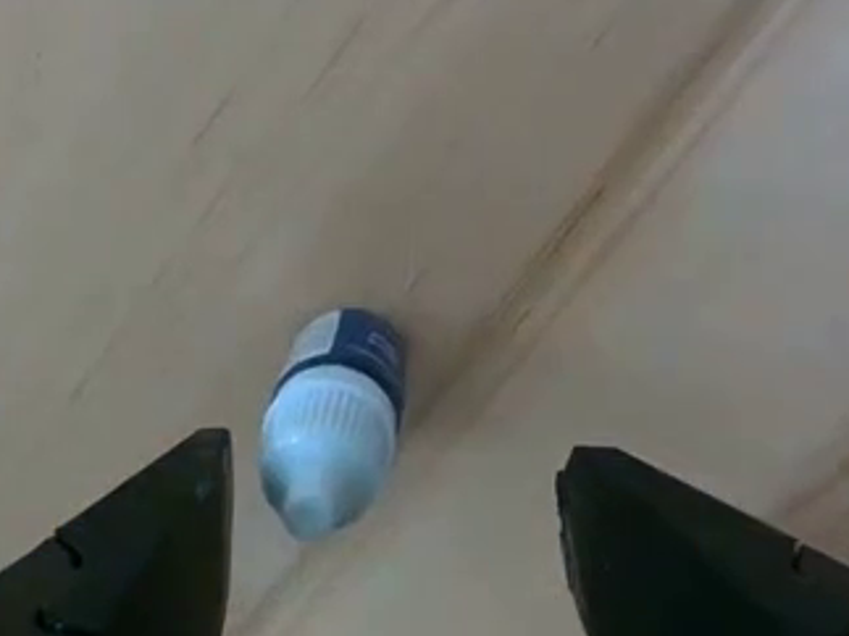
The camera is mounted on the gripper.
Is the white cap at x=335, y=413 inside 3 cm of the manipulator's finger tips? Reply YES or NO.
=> YES
